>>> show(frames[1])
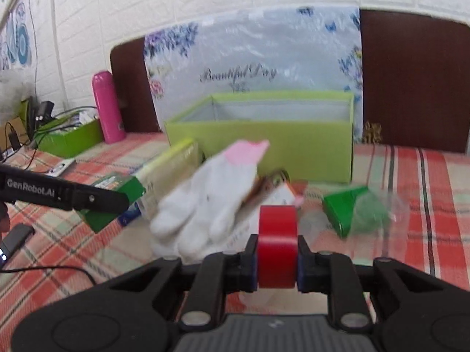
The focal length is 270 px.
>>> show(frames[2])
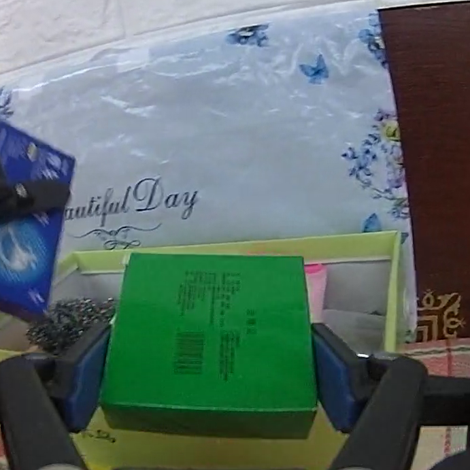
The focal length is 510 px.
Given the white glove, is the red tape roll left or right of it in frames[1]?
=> right
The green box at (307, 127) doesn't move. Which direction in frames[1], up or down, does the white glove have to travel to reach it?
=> up
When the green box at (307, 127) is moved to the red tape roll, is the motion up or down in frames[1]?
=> down
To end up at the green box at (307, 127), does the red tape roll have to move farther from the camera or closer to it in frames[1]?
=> farther
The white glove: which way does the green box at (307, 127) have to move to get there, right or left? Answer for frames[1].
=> left
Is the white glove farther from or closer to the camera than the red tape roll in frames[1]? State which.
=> farther
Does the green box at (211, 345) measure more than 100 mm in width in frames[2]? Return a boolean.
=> false
